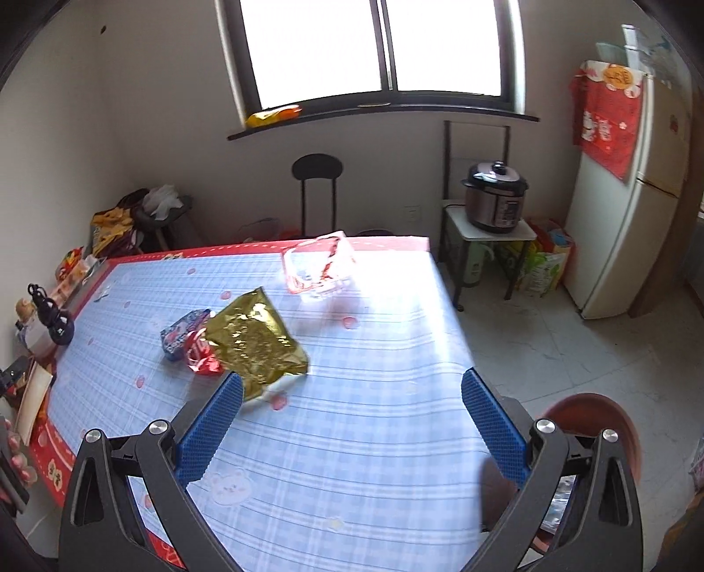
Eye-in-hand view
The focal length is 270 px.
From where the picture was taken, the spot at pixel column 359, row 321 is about 422 millimetres away.
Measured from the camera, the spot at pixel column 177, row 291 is 553 millimetres away.
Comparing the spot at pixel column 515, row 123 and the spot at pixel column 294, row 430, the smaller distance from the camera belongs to the spot at pixel column 294, row 430.
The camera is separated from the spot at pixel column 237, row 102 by 994 millimetres.
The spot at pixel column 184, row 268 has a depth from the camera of 625 millimetres.
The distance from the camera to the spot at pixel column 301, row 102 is 1097 millimetres.
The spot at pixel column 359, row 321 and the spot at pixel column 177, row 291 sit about 449 millimetres from each other.
